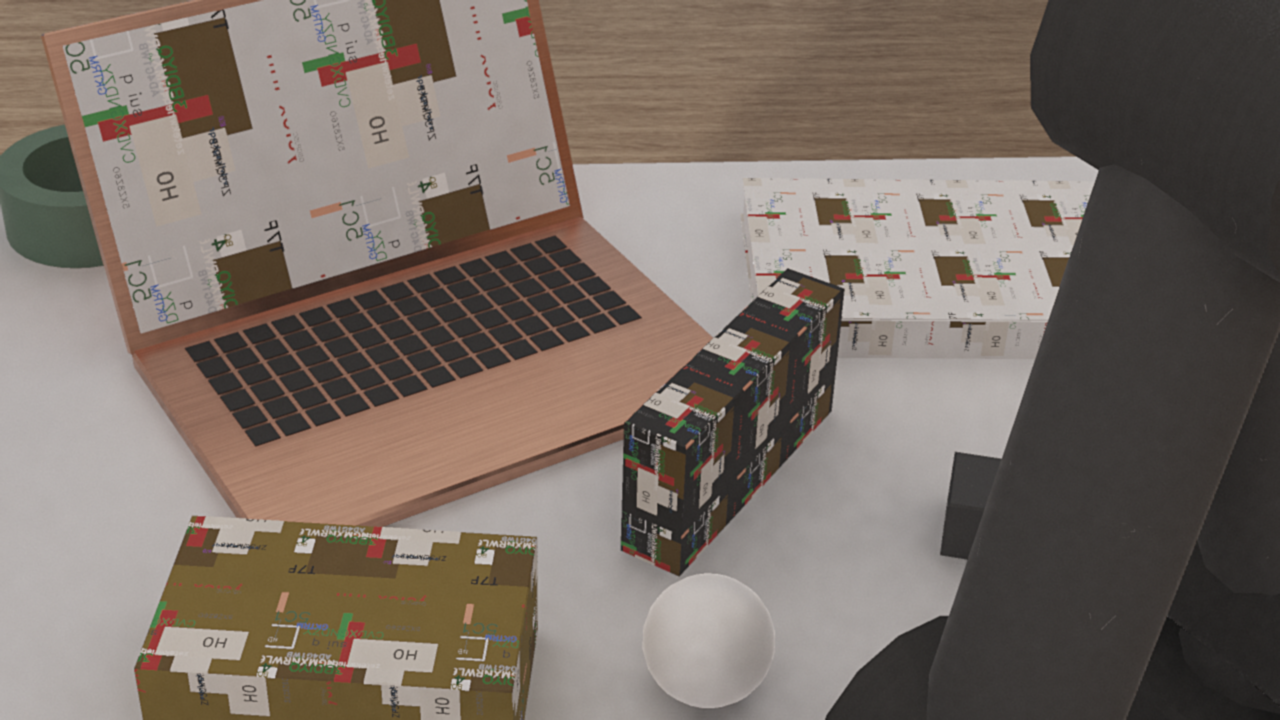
Estimate the camera's range to the box seen at [729, 420]. Round it.
105 centimetres

What distance is pixel [231, 431] from the camera at? Round it.
114 centimetres

What is the distance between the camera and the ball seen at [708, 640]? Round it.
95 centimetres

Which sits in front relative to the camera, pixel [697, 466] or pixel [235, 79]?
pixel [697, 466]

Please verify whether the lens is less than 70 centimetres from the book seen at [921, 258]. Reply YES or NO.
NO

